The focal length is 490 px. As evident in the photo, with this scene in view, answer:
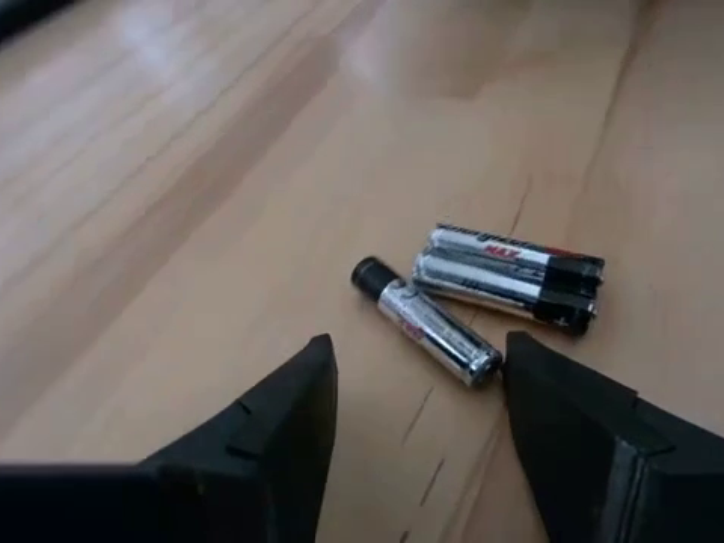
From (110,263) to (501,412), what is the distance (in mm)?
116

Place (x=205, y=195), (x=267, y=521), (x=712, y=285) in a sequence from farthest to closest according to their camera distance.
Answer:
(x=205, y=195) → (x=712, y=285) → (x=267, y=521)

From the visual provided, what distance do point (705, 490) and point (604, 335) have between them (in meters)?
0.06

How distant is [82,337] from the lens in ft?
0.41

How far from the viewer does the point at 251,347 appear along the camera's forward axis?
0.12m

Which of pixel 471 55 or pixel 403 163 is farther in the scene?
pixel 471 55

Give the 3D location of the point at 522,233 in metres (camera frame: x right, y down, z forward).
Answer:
(0.040, -0.010, 0.122)

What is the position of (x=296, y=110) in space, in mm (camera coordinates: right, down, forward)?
(-24, -59, 179)

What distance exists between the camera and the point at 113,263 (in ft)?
0.47

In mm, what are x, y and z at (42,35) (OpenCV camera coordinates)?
(-185, -137, 283)

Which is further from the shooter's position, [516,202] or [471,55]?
[471,55]

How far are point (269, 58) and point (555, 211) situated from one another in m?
0.15

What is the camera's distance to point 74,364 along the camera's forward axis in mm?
121

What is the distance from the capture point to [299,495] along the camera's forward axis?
0.242 ft

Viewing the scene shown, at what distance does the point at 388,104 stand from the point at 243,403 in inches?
4.98

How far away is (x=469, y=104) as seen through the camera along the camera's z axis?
162 mm

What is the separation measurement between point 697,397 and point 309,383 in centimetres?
7.1

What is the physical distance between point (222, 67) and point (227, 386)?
6.23 inches

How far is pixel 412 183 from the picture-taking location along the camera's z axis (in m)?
0.14

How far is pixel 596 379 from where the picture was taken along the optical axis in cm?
7.9

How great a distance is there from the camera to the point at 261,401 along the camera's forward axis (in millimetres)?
75

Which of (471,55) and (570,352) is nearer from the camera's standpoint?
(570,352)

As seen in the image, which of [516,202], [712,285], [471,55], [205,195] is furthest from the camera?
[471,55]
